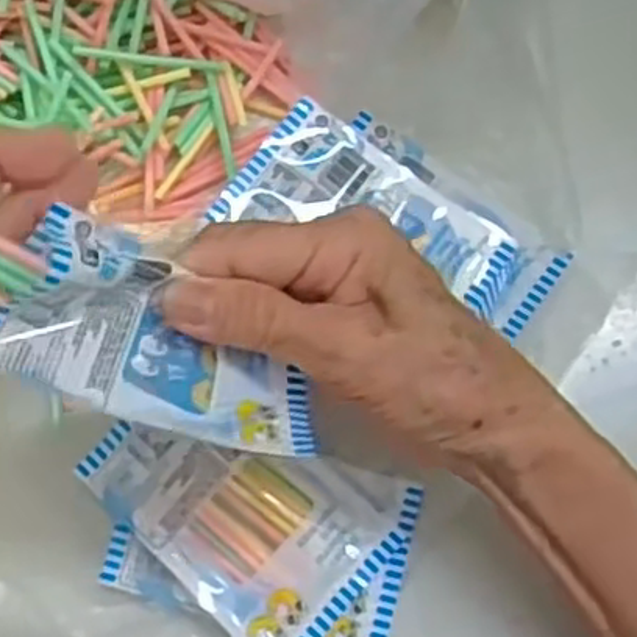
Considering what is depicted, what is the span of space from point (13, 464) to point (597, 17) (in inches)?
16.11

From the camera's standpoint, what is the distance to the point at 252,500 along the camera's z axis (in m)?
0.364

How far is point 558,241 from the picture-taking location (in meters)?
0.394

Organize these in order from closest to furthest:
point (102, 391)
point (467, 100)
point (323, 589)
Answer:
point (102, 391) → point (323, 589) → point (467, 100)

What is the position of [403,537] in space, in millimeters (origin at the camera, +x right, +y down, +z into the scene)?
(31, 79, 371)

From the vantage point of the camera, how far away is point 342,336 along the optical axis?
0.954ft

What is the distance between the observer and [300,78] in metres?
0.423

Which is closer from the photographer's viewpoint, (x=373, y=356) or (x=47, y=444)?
(x=373, y=356)

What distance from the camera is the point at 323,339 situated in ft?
0.955

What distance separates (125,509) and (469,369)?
0.142 metres

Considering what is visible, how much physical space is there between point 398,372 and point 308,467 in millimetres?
93

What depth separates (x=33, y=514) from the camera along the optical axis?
0.383 metres

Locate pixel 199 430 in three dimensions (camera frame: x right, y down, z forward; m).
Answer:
(-0.035, 0.032, 0.293)

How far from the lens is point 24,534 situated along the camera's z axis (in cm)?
38.0

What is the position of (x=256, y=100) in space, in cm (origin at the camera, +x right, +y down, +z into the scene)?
(-2.7, -9.5, 42.4)

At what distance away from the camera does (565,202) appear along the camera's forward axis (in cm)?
39.1

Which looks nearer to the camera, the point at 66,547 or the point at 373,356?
the point at 373,356

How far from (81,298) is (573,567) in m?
0.173

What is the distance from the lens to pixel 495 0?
0.380 meters

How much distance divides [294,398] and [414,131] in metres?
0.142

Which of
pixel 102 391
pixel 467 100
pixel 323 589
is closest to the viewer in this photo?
pixel 102 391

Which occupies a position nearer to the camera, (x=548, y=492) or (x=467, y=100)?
(x=548, y=492)

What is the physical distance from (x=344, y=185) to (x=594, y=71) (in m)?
0.260
